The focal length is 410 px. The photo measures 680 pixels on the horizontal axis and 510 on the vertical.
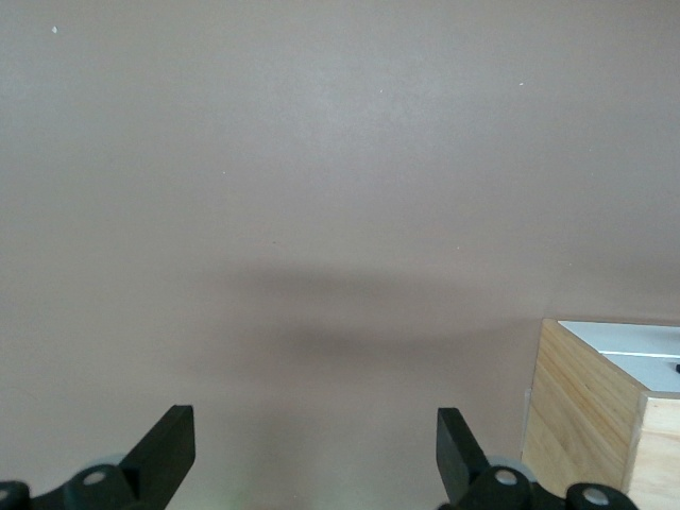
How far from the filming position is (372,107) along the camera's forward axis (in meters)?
0.495

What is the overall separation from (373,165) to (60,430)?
597 millimetres

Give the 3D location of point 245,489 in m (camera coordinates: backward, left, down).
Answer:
(-0.615, 0.147, 0.346)

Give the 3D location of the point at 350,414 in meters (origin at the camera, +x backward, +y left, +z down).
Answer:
(-0.582, -0.010, 0.220)

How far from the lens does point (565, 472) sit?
18.37 inches

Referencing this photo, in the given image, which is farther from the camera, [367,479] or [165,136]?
[367,479]

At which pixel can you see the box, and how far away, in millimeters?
(578, 408), 448 millimeters

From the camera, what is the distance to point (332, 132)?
1.651 ft

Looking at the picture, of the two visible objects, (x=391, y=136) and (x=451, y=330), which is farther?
(x=451, y=330)

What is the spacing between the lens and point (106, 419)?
1.967 feet

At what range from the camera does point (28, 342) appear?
22.79 inches

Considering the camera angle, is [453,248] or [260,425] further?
[260,425]

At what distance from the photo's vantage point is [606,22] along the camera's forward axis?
0.466m

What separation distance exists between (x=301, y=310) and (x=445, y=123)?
300mm

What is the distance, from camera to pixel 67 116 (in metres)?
0.512

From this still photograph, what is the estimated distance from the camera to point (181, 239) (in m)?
0.539

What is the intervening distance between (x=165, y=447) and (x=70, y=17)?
0.570 metres

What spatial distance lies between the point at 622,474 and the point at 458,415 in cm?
34.8
